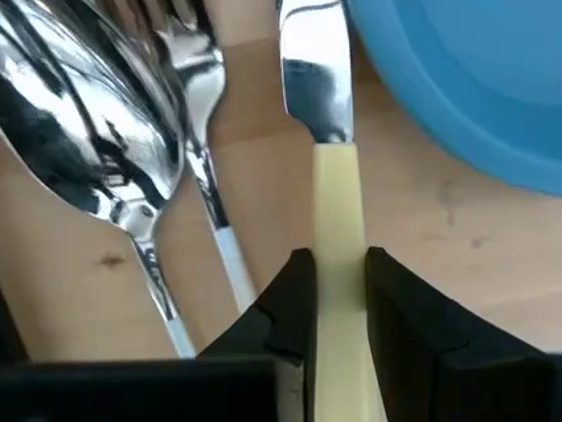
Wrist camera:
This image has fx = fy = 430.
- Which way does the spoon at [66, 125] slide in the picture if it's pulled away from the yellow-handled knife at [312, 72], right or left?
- Left
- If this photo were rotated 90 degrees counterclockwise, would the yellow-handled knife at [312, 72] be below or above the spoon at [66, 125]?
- Above
